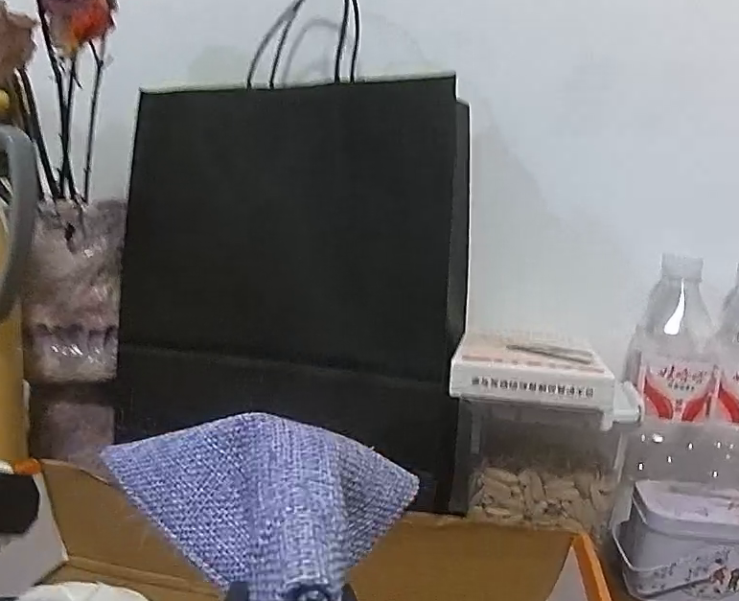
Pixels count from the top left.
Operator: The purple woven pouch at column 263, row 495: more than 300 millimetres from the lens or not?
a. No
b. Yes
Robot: a. No
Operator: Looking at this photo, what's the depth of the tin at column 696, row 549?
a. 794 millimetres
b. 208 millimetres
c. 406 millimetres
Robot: c. 406 millimetres
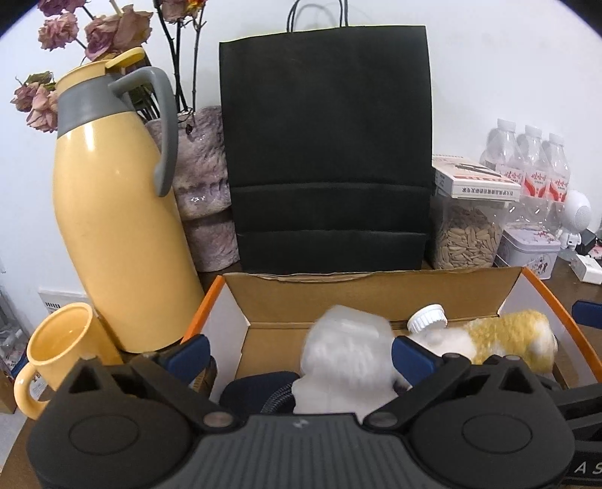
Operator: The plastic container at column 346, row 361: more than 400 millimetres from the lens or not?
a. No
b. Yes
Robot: a. No
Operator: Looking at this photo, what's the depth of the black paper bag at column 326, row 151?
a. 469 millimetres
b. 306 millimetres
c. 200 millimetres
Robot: b. 306 millimetres
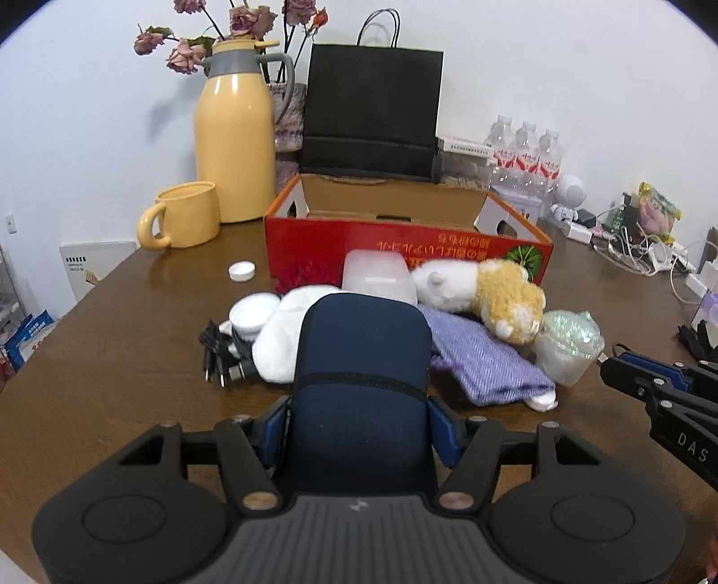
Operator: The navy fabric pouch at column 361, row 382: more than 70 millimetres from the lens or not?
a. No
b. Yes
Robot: b. Yes
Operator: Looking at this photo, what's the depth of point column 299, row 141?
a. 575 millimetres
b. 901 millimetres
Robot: a. 575 millimetres
